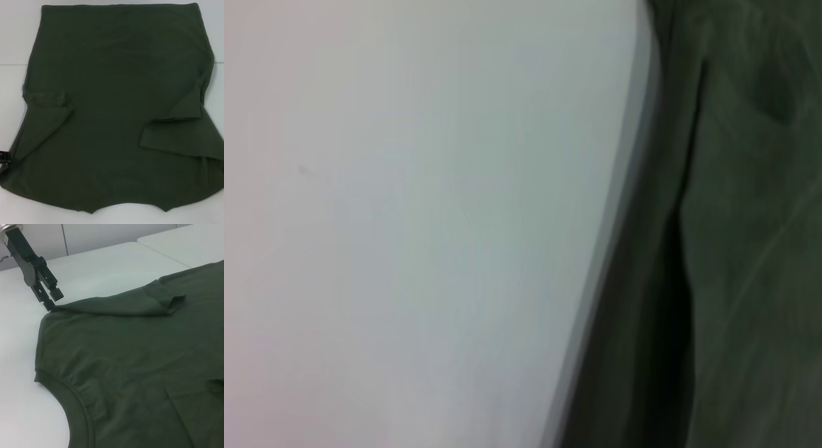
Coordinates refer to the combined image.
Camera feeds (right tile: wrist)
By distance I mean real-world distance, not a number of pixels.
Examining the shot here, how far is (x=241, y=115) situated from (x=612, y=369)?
137 millimetres

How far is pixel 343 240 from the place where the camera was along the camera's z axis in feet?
0.514

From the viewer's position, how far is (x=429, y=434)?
0.541 feet

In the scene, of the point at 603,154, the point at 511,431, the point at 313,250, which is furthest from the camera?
the point at 603,154

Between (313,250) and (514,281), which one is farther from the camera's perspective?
(514,281)

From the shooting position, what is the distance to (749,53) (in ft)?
0.914

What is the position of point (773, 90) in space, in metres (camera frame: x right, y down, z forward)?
(0.112, -0.060, 0.286)

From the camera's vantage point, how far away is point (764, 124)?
0.900 ft

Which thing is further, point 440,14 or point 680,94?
point 680,94

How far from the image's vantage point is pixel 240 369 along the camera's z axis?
0.138 metres

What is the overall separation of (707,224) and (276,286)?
159 millimetres

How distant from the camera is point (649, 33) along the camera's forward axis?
250 millimetres

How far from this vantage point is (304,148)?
0.153 m

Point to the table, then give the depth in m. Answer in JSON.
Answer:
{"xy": [390, 237], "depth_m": 0.165}

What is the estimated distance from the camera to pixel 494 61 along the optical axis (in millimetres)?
196

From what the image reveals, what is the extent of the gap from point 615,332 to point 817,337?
0.456 feet

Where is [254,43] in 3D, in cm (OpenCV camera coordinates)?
(-6.4, -4.3, 14.9)

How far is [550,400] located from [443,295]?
0.050 metres
